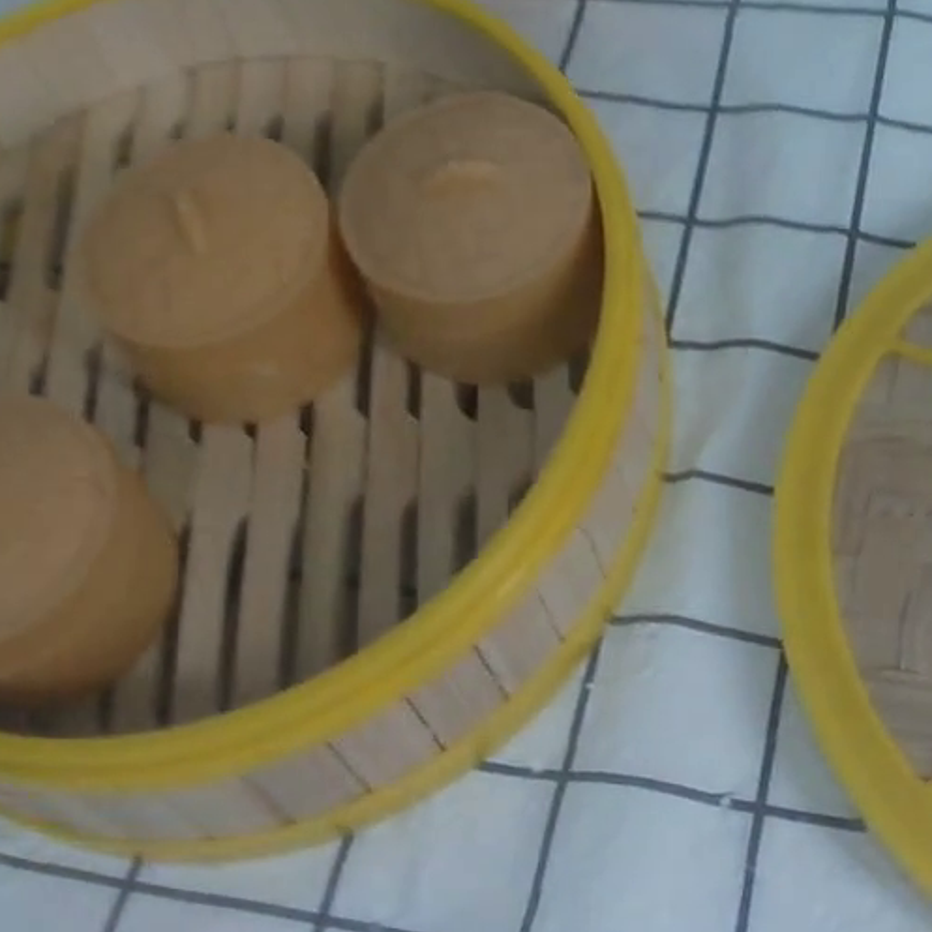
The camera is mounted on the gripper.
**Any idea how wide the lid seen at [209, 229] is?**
Around 6.0 cm.

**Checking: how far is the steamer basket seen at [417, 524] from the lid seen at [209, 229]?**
Around 8.8 cm.

